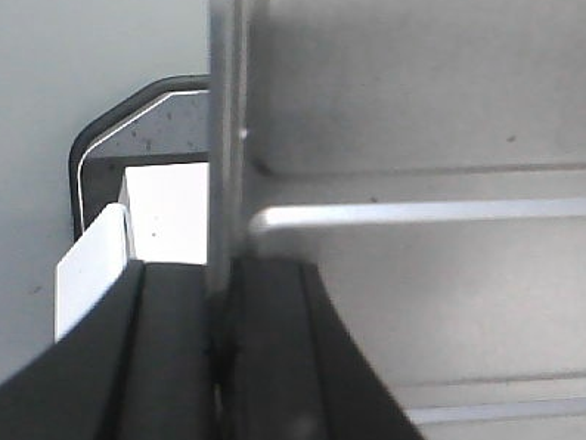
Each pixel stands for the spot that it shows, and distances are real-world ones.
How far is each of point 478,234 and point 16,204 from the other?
0.975 meters

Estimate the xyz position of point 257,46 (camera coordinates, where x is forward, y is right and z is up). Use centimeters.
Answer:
(11.4, -0.5, 2.8)

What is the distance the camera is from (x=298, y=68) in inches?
4.69

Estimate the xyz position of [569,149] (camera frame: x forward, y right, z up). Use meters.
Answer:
(0.138, 0.049, 0.013)

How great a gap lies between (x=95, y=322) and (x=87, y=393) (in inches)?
0.76

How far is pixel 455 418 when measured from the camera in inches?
6.39

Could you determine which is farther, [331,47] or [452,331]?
[452,331]

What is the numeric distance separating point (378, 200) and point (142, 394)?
0.207 ft

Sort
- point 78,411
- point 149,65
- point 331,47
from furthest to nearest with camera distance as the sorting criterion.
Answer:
point 149,65 → point 331,47 → point 78,411

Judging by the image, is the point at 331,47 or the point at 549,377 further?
the point at 549,377

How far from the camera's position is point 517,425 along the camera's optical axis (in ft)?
0.531

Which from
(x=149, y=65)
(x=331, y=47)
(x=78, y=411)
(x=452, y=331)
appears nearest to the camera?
(x=78, y=411)

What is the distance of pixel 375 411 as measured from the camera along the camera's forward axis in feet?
0.286

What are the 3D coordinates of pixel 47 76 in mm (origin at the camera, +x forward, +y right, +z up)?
(952, -333, 195)

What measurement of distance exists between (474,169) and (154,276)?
6.3 centimetres

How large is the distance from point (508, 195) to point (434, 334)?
0.029 m

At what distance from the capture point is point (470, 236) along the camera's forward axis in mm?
139

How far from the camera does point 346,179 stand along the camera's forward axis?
0.440 feet

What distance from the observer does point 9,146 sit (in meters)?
0.978

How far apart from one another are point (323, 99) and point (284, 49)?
0.012 meters

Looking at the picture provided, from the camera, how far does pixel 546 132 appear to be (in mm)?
136

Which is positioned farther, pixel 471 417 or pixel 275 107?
pixel 471 417

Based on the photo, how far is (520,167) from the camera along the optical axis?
0.140 metres
